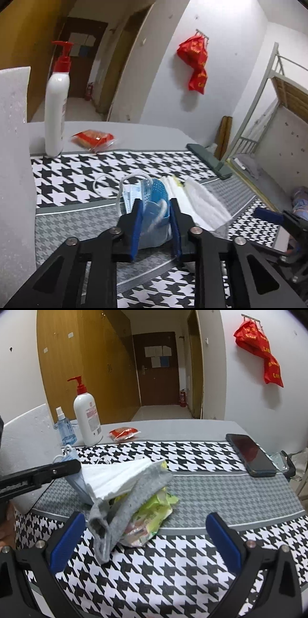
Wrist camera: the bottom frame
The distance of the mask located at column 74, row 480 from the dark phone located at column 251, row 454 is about 13 inches.
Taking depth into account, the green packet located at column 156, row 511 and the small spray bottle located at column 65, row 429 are 15 inches apart.
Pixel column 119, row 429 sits 16 inches from the camera.
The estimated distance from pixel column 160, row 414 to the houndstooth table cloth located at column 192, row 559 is 121 inches.
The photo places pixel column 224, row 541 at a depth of 3 inches.
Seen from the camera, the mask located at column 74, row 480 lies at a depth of 7 inches.
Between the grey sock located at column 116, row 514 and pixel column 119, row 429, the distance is 12 inches.
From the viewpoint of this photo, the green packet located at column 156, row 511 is 6 inches away.
